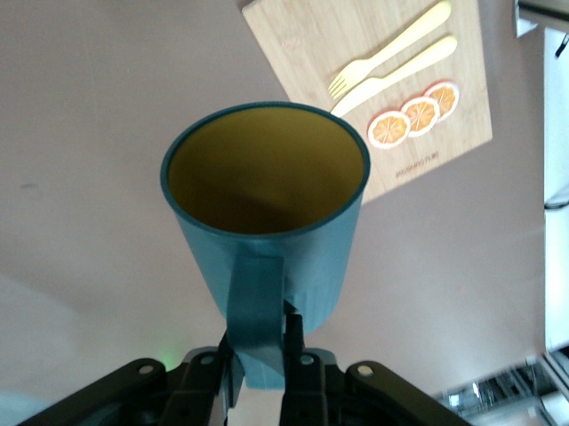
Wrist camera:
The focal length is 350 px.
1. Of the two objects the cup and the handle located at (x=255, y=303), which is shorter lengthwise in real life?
handle
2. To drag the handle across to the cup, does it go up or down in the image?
up
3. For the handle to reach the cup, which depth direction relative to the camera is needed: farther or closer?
farther
